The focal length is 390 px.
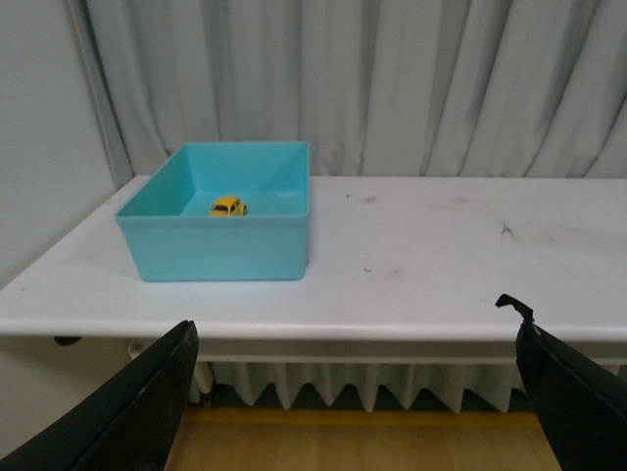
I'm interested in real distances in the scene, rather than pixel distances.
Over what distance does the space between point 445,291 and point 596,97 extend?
0.493 m

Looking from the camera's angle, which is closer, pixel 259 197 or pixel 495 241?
pixel 495 241

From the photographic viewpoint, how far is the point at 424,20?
640 millimetres

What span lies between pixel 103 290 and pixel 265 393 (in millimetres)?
608

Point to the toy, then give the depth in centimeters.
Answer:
[227, 206], 62.8 centimeters

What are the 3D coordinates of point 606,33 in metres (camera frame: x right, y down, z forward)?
(0.489, -0.345, 0.647)

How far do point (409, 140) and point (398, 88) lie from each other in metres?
0.098

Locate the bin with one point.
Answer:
(216, 250)

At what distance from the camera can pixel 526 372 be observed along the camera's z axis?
0.095 metres

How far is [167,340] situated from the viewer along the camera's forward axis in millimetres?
88

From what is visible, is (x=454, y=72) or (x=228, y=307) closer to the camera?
(x=228, y=307)

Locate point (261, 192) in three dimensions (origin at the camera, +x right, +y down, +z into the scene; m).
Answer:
(-0.102, -0.094, 0.765)

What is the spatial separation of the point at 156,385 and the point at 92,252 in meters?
0.585

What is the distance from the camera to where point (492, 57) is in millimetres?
682

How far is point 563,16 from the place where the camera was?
0.629 m

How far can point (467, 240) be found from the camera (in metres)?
0.615

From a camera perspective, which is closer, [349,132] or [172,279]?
[172,279]

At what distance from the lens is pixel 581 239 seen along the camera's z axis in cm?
61.6

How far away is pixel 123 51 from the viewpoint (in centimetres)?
66.3
